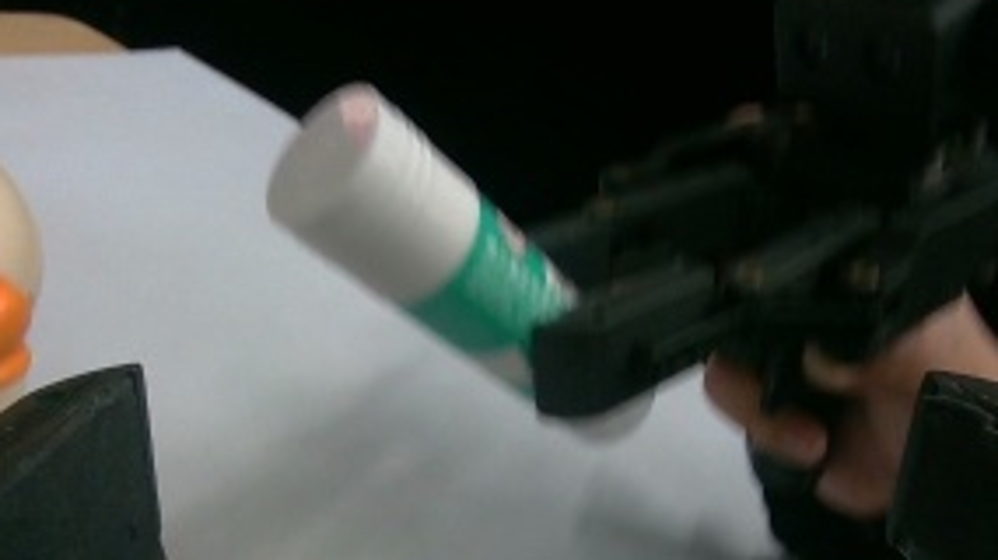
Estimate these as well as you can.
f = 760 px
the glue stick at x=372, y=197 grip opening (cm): 2.4
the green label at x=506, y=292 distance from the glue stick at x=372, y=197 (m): 0.033
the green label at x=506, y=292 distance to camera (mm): 136
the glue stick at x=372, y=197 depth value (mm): 114
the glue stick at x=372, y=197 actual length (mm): 55
